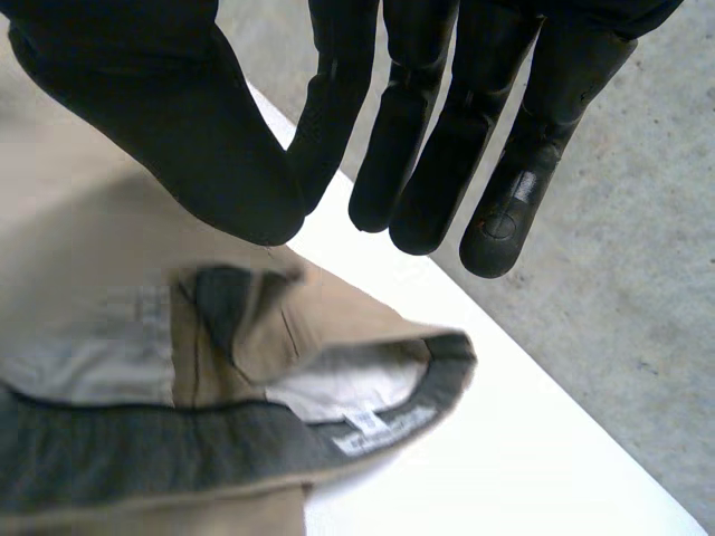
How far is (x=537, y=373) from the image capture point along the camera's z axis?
2.111 feet

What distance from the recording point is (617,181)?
1.951 ft

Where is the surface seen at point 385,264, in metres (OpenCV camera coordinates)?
(0.045, 0.000, 0.615)

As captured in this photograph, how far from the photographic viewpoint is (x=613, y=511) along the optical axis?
0.493 m

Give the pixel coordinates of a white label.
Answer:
(380, 429)

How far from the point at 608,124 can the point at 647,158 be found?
0.219 ft

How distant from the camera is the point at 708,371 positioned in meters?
0.585

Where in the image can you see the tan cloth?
(91, 257)

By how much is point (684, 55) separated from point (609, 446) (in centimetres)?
52.5

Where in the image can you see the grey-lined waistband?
(225, 458)

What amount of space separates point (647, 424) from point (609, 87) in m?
0.476

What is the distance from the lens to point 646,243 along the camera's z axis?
59.2 cm

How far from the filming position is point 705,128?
54.6cm

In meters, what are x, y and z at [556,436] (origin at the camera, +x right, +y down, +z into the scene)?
(0.254, 0.215, 0.546)

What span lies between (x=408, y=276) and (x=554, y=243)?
0.222 metres

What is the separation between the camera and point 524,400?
567 millimetres

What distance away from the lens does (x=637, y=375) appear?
0.622 metres
